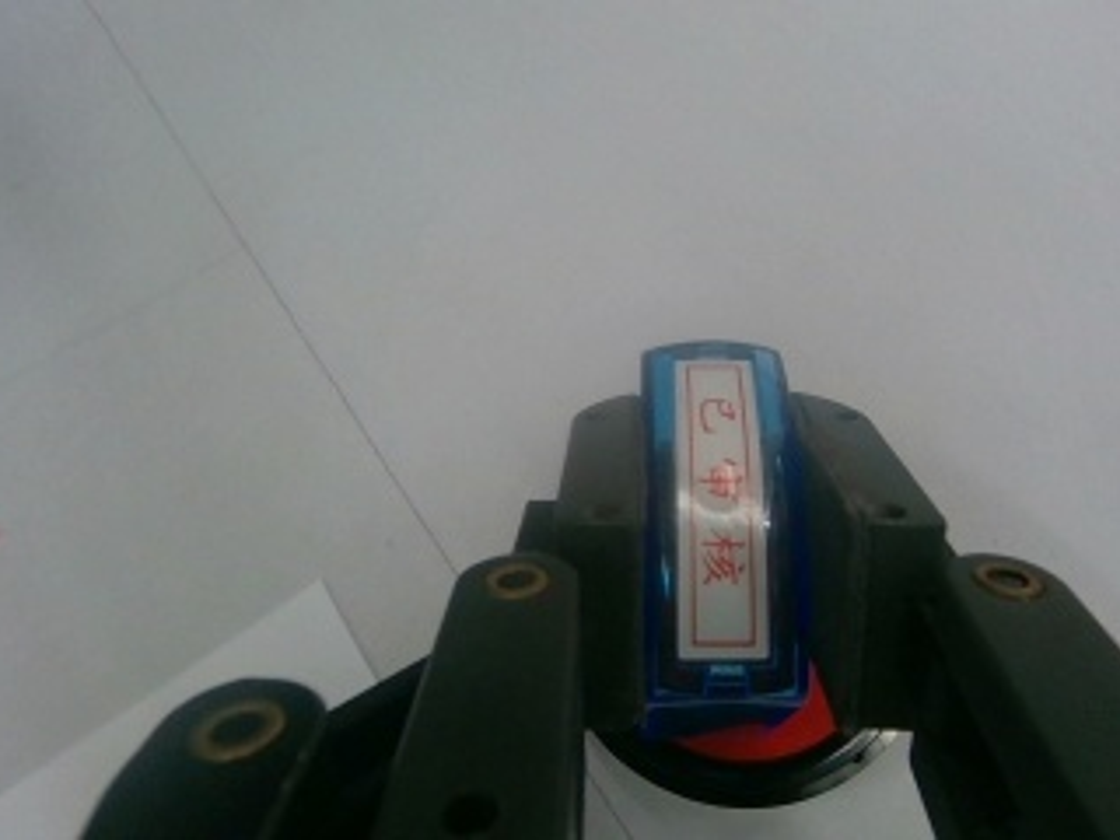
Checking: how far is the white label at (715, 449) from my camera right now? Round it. Around 0.09 m.
